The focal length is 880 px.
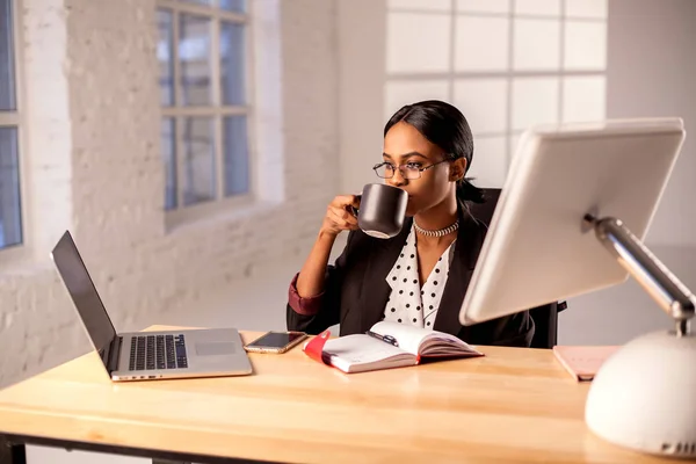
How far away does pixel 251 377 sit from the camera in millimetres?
1503

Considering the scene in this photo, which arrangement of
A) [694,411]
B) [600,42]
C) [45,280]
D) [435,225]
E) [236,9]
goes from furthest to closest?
[600,42]
[236,9]
[45,280]
[435,225]
[694,411]

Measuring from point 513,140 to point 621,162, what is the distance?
5.83 meters

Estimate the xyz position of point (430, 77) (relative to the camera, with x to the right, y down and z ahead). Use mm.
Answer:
(650, -1214, 6875)

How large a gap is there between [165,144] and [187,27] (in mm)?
695

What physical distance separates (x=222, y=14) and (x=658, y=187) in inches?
166

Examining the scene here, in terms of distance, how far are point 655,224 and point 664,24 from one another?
1.51m

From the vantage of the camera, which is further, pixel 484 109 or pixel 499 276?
pixel 484 109

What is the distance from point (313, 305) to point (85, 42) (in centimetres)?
211

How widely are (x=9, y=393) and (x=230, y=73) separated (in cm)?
429

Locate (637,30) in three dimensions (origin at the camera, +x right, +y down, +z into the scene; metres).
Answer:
(2.21, -1.54, 6.70)

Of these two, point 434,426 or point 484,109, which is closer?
point 434,426

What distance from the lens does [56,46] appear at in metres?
3.47

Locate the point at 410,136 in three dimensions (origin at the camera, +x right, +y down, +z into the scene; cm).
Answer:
(14, -21, 196)

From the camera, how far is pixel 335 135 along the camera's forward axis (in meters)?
6.81

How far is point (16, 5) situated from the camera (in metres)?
3.46

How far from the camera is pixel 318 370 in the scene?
5.07 ft

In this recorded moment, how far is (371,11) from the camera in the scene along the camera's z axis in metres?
6.84

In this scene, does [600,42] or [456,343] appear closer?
[456,343]

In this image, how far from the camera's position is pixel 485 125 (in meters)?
6.90

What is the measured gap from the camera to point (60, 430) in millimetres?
1308

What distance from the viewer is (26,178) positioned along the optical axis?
11.6 ft

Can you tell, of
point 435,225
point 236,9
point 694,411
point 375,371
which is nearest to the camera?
point 694,411
